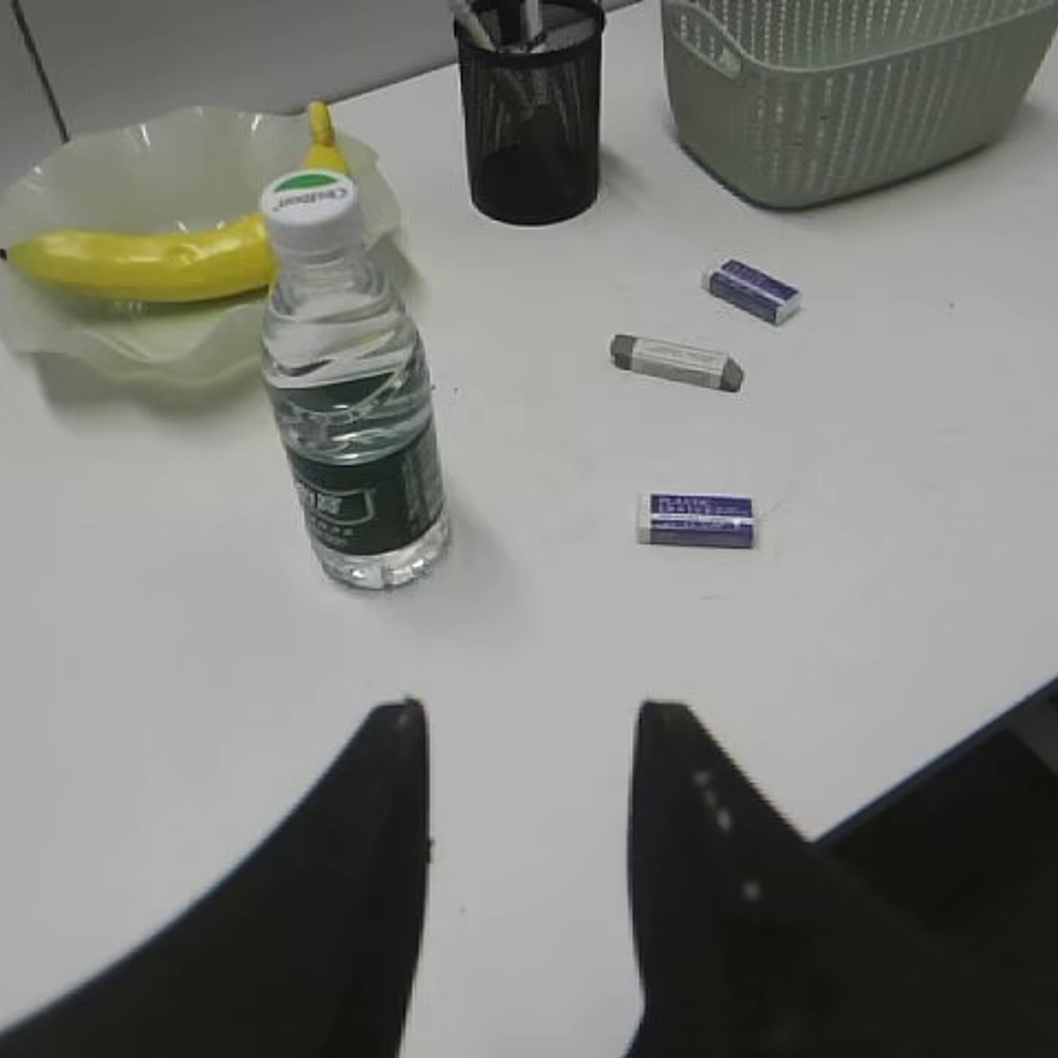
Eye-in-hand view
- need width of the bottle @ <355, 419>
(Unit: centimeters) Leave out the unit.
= 5.4
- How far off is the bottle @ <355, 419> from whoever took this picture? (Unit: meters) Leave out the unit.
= 0.363
